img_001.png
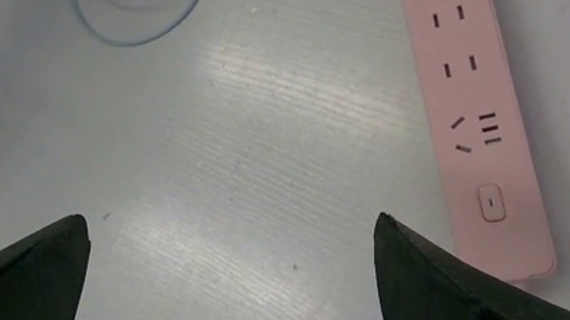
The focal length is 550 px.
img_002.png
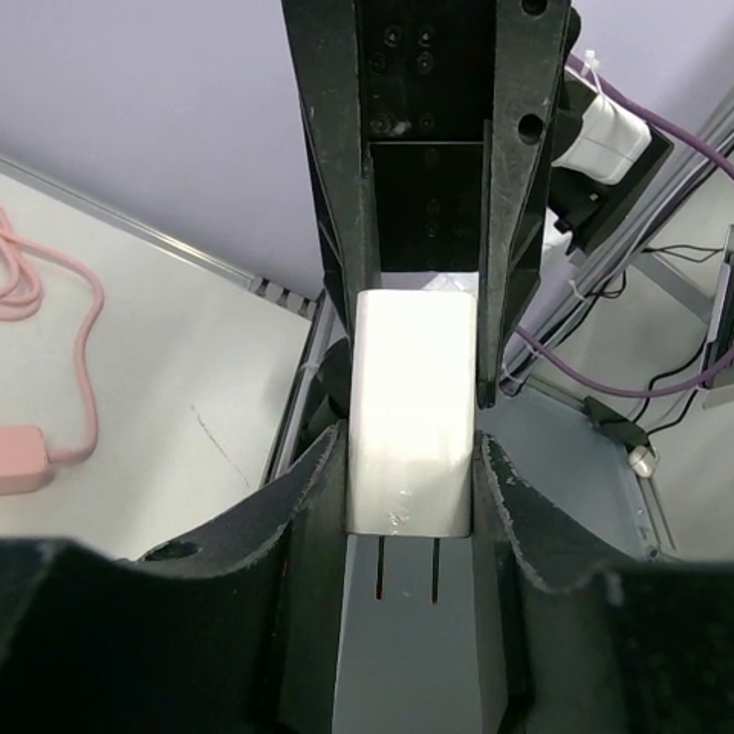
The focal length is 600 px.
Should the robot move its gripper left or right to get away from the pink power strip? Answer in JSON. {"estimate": "right"}
